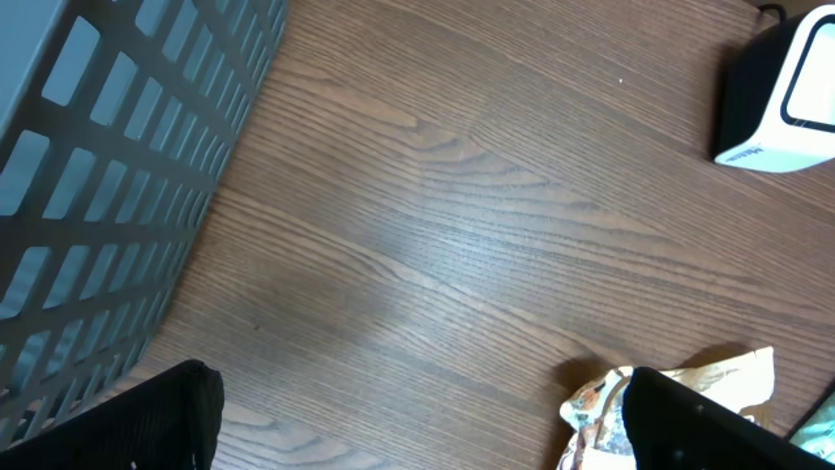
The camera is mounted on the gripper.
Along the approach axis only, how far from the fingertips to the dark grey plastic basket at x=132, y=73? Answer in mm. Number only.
99
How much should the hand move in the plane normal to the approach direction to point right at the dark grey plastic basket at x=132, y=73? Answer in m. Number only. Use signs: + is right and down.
(-0.108, -0.058)
